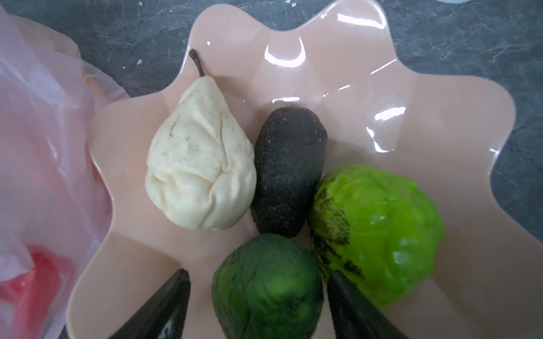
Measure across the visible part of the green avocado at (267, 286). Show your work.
Actual span ≈ 5.5 cm
Edge pixels: (211, 286), (322, 286)
Span in the image = 322 - 211 = 111 px
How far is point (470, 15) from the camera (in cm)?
19.8
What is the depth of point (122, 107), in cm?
11.5
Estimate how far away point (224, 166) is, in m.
0.10
